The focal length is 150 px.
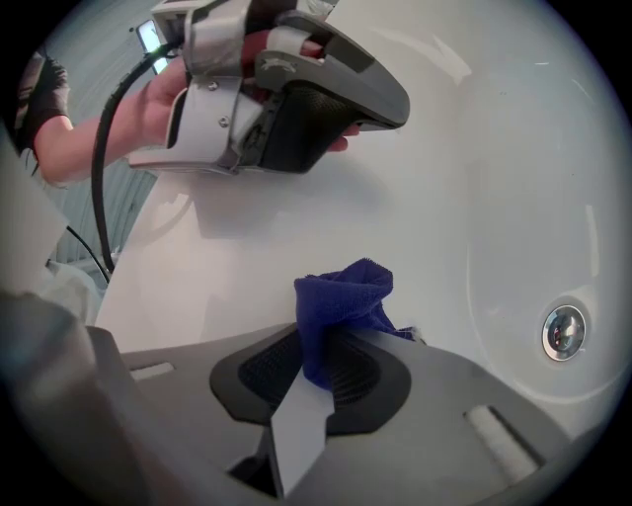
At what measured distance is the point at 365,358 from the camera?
0.201 ft

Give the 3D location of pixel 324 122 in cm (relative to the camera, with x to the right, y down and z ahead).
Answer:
(0.6, -9.1, 8.8)

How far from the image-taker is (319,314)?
3.38 inches

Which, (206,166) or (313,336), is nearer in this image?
(206,166)

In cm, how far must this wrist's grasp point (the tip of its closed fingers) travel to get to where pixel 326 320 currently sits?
2.6

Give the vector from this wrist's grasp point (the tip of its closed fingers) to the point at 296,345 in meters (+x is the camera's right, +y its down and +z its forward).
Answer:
(-0.006, 0.011, -0.020)

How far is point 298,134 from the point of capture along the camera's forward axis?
93 millimetres

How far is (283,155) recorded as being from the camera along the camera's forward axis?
103 millimetres

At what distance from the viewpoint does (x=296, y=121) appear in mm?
85

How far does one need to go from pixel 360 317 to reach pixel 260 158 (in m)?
0.14

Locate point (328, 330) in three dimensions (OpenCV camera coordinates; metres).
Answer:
(0.008, 0.054, 0.088)

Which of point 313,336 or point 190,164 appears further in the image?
point 313,336

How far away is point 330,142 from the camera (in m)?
0.10

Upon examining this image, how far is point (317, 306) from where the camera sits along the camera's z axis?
86 mm

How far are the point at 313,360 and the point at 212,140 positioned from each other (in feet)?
0.49

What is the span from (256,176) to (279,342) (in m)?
0.15

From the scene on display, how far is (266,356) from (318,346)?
0.04m

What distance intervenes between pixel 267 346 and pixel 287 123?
0.14 m

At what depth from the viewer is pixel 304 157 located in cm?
10.8

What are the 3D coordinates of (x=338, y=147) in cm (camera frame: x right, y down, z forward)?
(1.9, -8.6, 11.3)

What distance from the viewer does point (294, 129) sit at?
9.0 cm

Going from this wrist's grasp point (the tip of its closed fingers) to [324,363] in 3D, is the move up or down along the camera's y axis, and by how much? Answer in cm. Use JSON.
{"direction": "down", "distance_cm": 3.3}

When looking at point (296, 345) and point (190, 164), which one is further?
point (296, 345)
